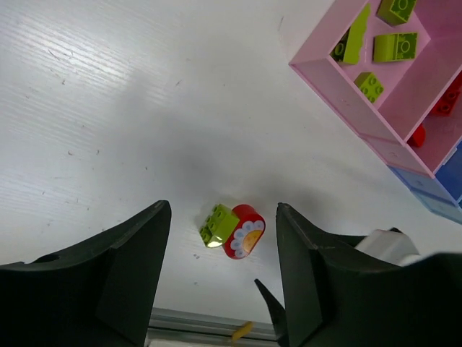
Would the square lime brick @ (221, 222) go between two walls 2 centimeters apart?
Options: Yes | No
No

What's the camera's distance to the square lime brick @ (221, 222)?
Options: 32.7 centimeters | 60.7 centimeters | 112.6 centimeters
32.7 centimeters

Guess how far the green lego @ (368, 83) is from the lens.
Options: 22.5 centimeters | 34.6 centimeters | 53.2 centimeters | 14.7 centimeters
34.6 centimeters

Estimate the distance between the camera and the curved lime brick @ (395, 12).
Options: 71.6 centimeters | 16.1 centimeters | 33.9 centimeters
33.9 centimeters

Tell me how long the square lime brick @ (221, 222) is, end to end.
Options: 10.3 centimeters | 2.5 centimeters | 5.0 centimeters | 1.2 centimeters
5.0 centimeters

